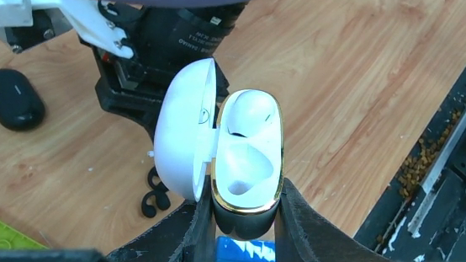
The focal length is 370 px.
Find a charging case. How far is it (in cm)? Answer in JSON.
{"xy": [198, 143], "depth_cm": 10.5}
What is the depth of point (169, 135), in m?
0.101
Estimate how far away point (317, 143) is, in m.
0.414
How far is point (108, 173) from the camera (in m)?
0.344
